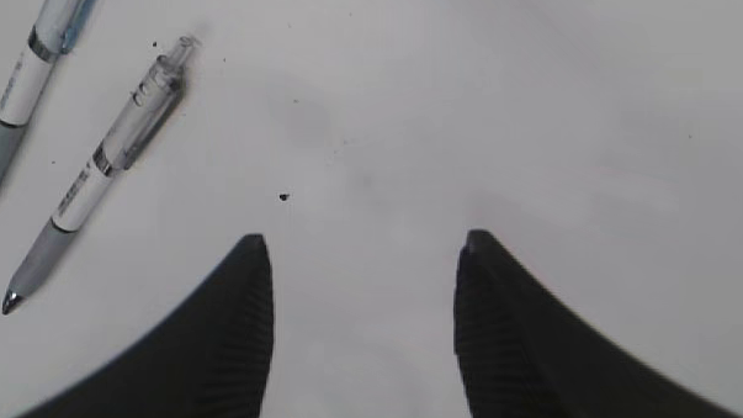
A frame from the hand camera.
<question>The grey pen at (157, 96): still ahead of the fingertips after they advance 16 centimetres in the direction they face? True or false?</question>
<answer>False.</answer>
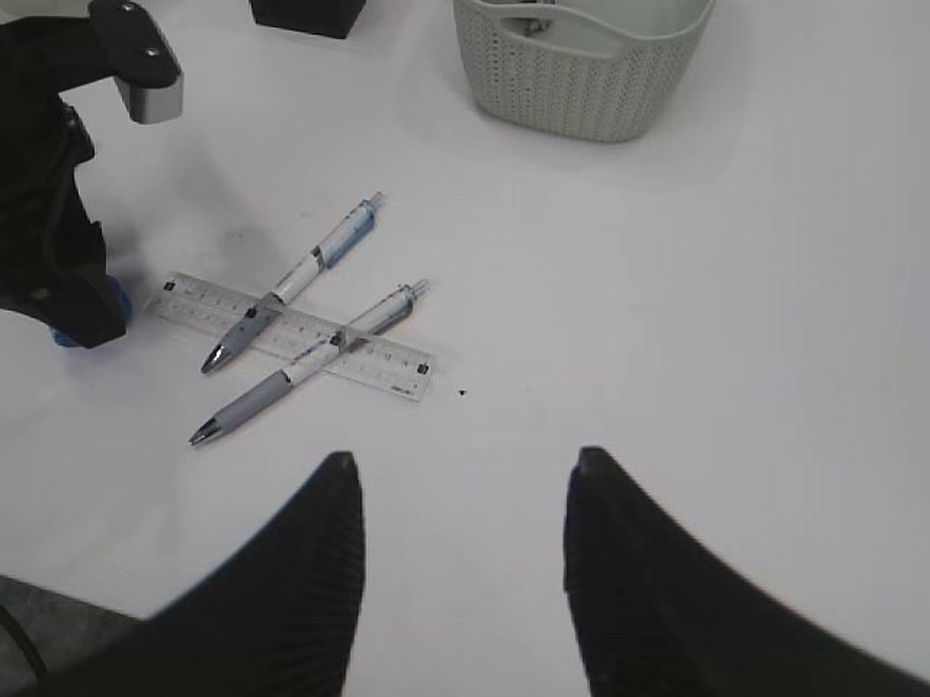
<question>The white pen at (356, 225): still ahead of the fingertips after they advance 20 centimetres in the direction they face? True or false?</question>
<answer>True.</answer>
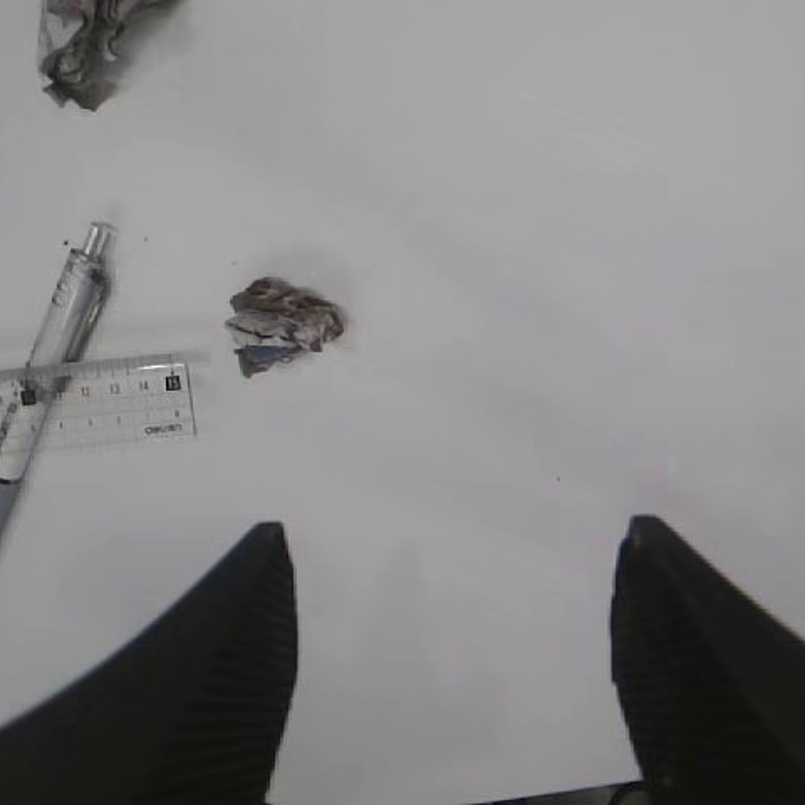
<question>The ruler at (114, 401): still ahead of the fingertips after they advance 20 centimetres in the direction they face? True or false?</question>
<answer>False.</answer>
